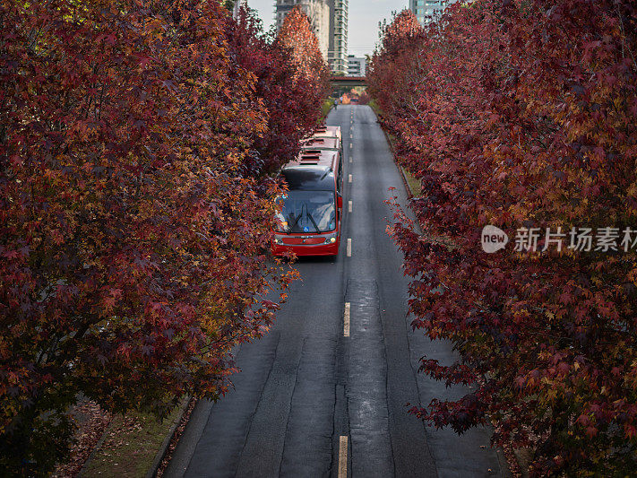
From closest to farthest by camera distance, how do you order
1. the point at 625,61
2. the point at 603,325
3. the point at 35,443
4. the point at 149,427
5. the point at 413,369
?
the point at 625,61 < the point at 603,325 < the point at 35,443 < the point at 149,427 < the point at 413,369

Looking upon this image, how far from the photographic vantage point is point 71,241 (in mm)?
7943

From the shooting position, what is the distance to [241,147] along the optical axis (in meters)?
20.2

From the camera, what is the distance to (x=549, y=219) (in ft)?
25.6

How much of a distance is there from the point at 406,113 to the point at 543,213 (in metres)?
31.7

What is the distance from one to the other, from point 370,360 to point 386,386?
1.40 metres

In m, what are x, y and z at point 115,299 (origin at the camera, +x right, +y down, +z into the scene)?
(-2.18, 0.64, 7.33)

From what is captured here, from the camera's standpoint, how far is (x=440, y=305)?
9328 millimetres

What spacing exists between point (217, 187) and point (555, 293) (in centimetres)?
500

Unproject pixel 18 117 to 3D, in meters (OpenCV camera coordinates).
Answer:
(-3.22, -1.31, 7.34)

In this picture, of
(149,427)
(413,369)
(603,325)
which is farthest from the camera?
(413,369)

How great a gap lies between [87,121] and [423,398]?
9568 mm

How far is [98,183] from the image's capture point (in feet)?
24.7

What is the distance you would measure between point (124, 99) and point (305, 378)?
29.6 ft

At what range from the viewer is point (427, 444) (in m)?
12.4

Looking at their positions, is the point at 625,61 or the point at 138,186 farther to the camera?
the point at 138,186

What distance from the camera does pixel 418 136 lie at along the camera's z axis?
23.6m

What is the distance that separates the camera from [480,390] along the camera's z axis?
933cm

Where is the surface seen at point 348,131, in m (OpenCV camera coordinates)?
(3.05, -10.74, 68.17)

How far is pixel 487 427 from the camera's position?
13.0 metres

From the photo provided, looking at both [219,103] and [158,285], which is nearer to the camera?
[158,285]

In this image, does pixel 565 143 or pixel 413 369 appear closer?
pixel 565 143

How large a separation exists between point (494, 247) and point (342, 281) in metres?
14.0
